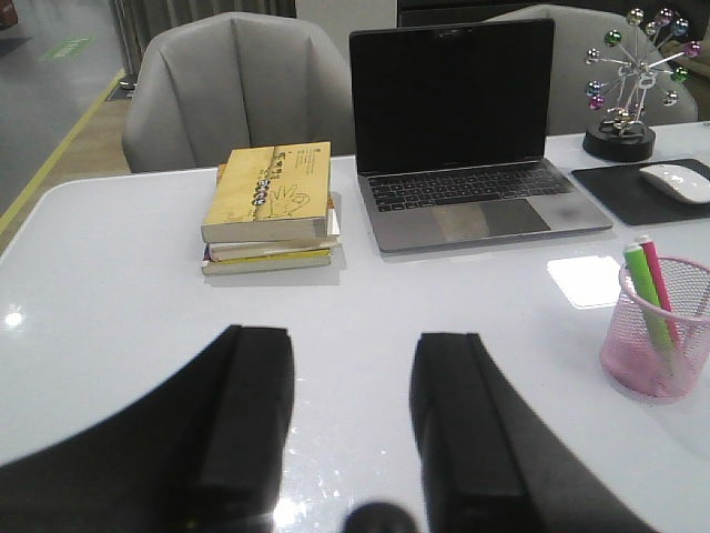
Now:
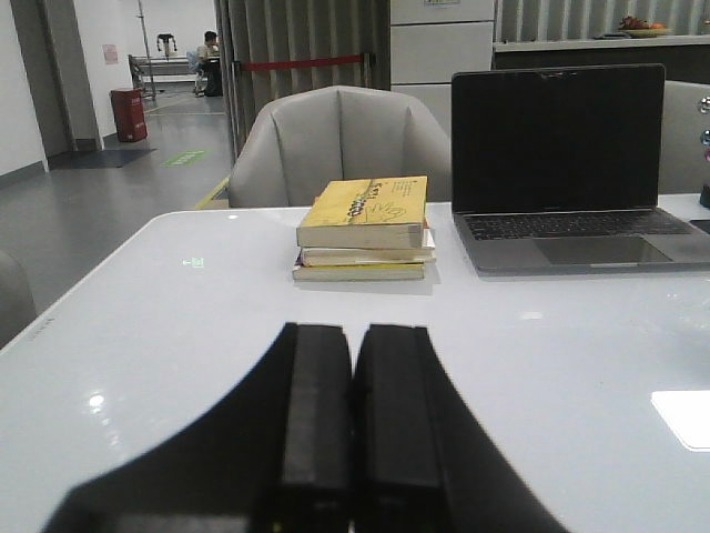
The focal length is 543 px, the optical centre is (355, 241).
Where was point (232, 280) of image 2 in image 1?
[141, 278]
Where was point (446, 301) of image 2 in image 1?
[351, 291]
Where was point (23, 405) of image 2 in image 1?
out of view
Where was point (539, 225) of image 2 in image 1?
[438, 188]
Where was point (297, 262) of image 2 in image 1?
[205, 257]
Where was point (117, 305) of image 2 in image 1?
[23, 323]
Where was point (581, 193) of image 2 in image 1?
[477, 148]
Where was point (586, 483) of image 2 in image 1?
hidden
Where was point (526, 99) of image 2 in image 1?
[424, 58]
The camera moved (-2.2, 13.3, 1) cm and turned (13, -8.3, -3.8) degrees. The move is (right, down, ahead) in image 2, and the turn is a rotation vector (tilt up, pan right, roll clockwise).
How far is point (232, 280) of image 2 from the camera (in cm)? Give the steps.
Same point in image 1: (141, 278)
Lens distortion: small
Without the rotation = (141, 278) rotated by (-13, 8.3, 3.8) degrees = (215, 389)
Disparity in y = 389 - 280 = 109 px
Pixels from centre = 389 - 241 = 148 px
Depth = (focal length * move down - pixels from centre * move ahead) / disparity = (543 * 13.3 - 148 * 1) / 109 = (7221.9 - 148) / 109 = 7073.9 / 109 = 64.9 cm
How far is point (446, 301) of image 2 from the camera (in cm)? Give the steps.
Same point in image 1: (351, 291)
Lens distortion: small
Without the rotation = (351, 291) rotated by (-13, 8.3, 3.8) degrees = (424, 424)
Disparity in y = 424 - 301 = 123 px
Pixels from centre = 424 - 241 = 183 px
Depth = (focal length * move down - pixels from centre * move ahead) / disparity = (543 * 13.3 - 183 * 1) / 123 = (7221.9 - 183) / 123 = 7038.9 / 123 = 57.2 cm
